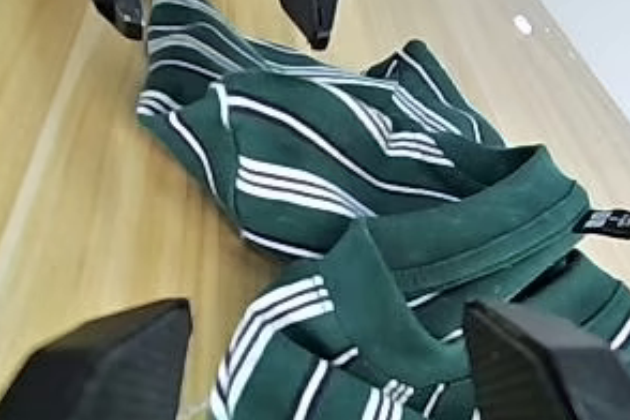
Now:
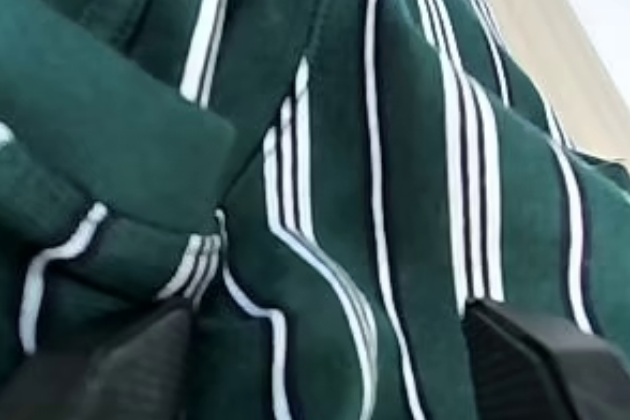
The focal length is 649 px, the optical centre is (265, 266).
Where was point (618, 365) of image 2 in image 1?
on the gripper
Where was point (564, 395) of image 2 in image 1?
on the gripper
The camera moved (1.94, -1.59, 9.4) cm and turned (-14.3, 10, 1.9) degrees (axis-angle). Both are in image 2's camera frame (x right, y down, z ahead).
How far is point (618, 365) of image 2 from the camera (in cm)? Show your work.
Match in image 1: it moves with the camera, so can't triangulate
Depth by eye ≈ 7.1 cm
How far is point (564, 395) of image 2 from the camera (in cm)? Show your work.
Match in image 1: it moves with the camera, so can't triangulate
Depth by eye ≈ 6.7 cm
